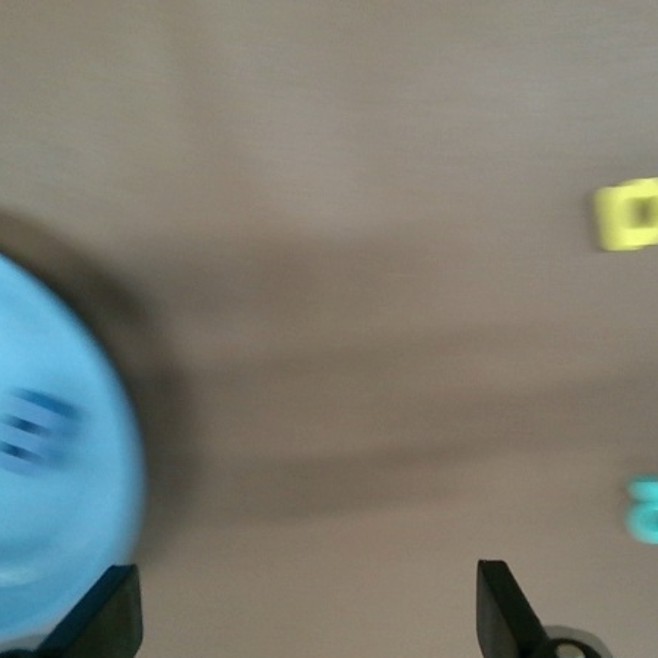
How far is the blue plate at (9,472) from me, looking through this camera in centimeters? No need to be exact. Answer: I'd say 25cm.
Need the left-right offset of the blue plate at (9,472) wrt the fingertips. In centimeters, please. No need to be exact. Answer: Roughly 14cm to the left.
